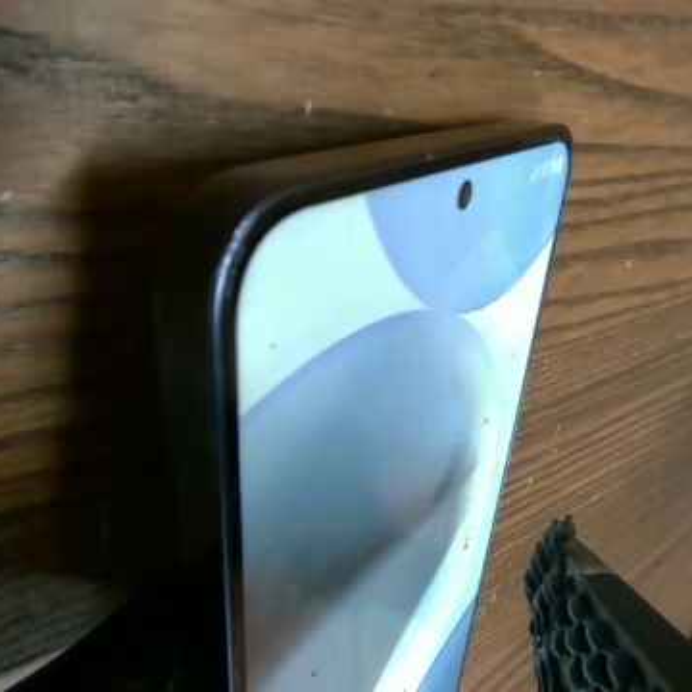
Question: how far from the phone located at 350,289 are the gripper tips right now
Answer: Roughly 1.9 inches.

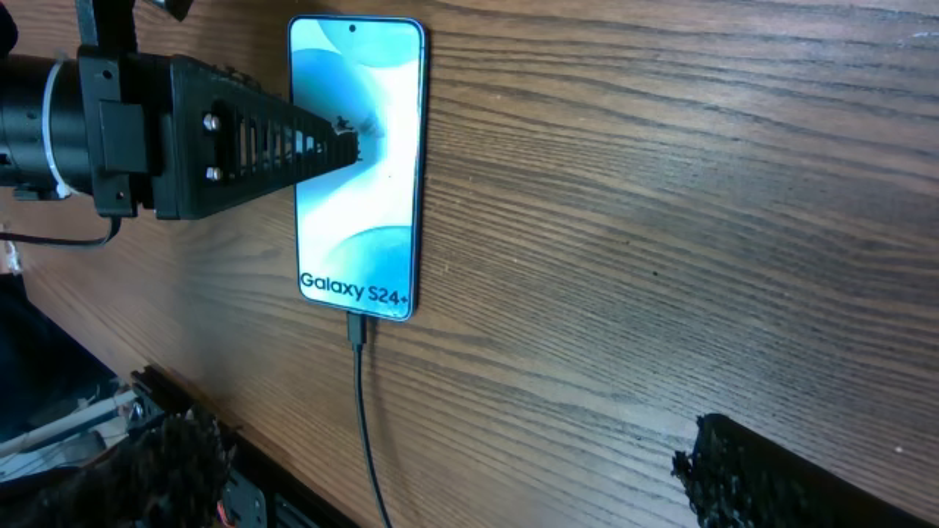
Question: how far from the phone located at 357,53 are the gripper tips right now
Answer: Roughly 8.2 inches.

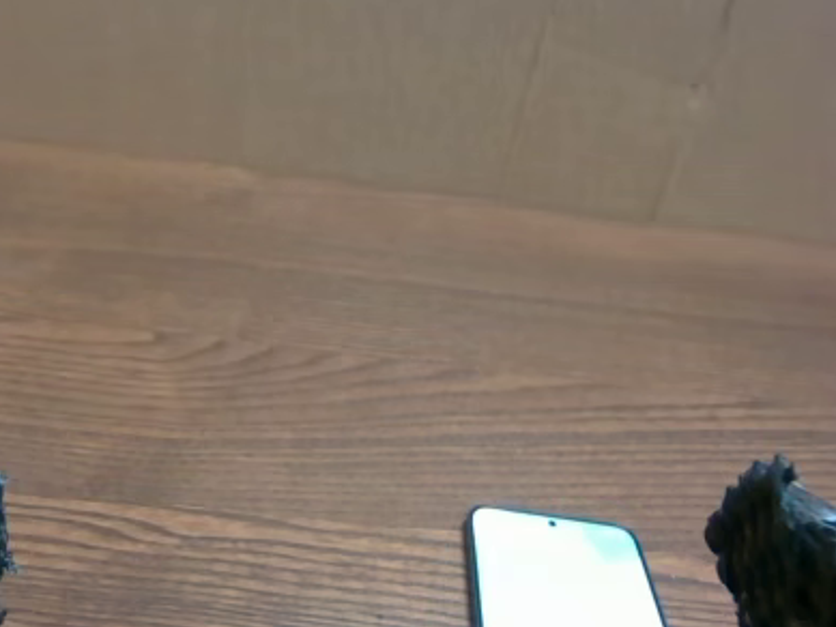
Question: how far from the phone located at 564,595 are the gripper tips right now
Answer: Roughly 8.9 inches.

